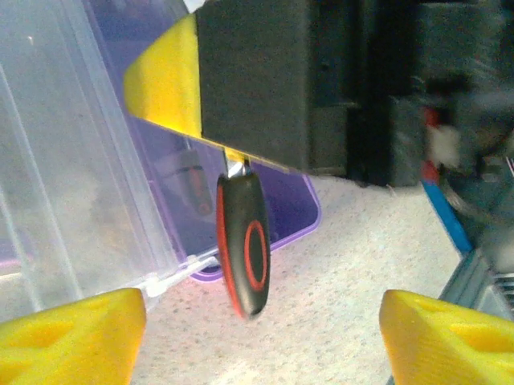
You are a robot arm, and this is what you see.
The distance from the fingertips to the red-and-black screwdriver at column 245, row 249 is 1.2 inches.
